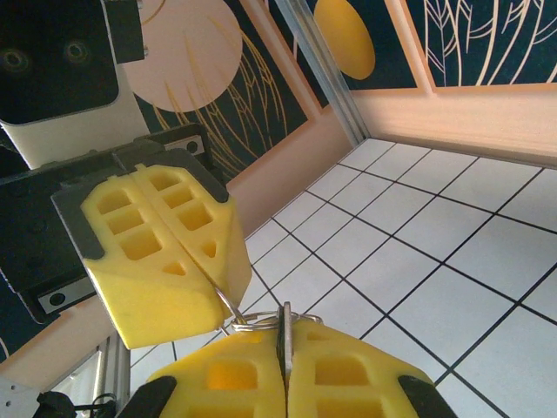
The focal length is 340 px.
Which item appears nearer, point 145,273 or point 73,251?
point 145,273

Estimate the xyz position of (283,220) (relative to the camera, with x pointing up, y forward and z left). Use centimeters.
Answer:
(-1.8, 74.6, -1.1)

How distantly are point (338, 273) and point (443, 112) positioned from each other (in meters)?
0.34

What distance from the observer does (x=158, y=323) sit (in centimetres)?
10.0

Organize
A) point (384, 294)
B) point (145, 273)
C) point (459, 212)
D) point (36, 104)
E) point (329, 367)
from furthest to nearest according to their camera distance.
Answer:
point (459, 212) > point (384, 294) > point (36, 104) > point (145, 273) > point (329, 367)

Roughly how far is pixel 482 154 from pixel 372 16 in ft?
0.97

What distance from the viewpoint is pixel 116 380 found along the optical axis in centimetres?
63.7

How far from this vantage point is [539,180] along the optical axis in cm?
45.5

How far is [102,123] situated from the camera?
0.472 feet

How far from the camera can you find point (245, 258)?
0.389ft

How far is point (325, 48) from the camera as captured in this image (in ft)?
2.46

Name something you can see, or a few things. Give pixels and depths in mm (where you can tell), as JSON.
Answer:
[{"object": "keyring", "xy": [254, 324]}, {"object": "key", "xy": [285, 346], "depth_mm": 73}]

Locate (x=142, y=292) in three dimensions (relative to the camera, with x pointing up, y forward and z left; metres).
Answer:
(-0.022, 0.095, 0.038)

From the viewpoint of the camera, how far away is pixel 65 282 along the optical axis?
0.480 feet

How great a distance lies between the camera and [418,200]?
55.8 centimetres

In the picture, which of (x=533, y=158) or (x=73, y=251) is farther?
(x=533, y=158)

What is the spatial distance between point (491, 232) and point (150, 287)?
0.46 meters

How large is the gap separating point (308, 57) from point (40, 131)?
2.384 feet
